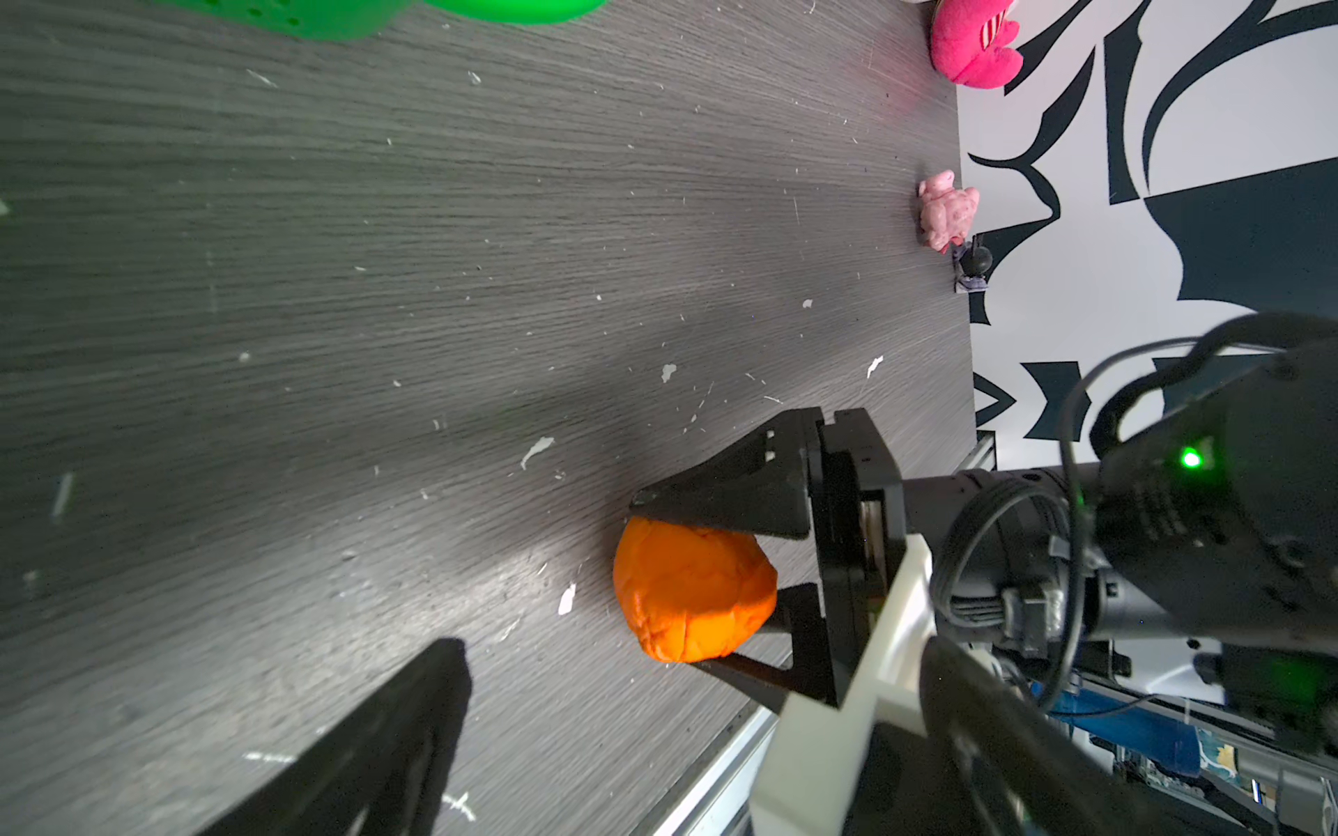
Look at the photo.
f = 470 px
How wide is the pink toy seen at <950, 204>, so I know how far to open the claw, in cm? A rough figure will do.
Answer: 5 centimeters
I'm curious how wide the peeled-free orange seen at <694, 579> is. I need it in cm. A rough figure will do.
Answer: 6 centimeters
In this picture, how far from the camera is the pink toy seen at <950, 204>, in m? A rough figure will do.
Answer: 0.44 meters
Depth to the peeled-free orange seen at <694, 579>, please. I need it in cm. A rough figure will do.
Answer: 17 centimeters
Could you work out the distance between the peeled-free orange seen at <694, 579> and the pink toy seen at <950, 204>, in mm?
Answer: 437 millimeters
